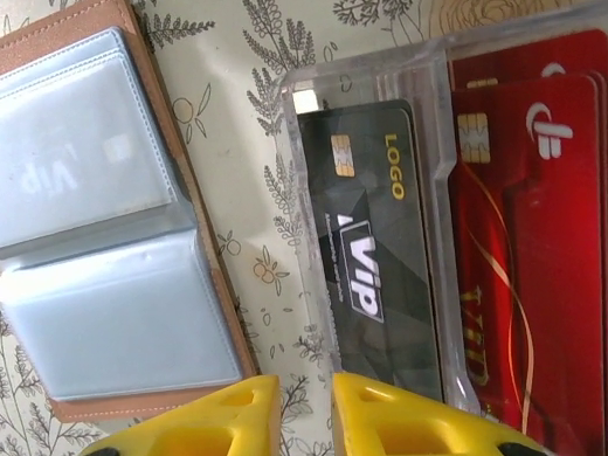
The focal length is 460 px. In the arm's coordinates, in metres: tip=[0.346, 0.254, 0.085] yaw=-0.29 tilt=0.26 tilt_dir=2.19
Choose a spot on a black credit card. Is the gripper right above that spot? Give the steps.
Black credit card: at (373, 246)
Where the gripper would land: (336, 296)
Gap right in the picture ≈ 0.012 m
Gap up in the picture ≈ 0.020 m
Picture right, in the arm's axes = (cos(yaw), sin(yaw)) = (cos(-0.29), sin(-0.29)) = (0.958, -0.286)
Picture up, in the arm's axes = (-sin(yaw), cos(yaw)) = (0.286, 0.958)
Move = gap right · picture right + gap up · picture up = 0.012 · (0.958, -0.286) + 0.020 · (0.286, 0.958) = (0.017, 0.016) m
Goal = tip + move = (0.346, 0.254) + (0.017, 0.016) = (0.363, 0.270) m
Distance to move = √(0.017² + 0.016²) = 0.023 m
Lined up (within 0.02 m)? 0.023 ≥ 0.02, so no
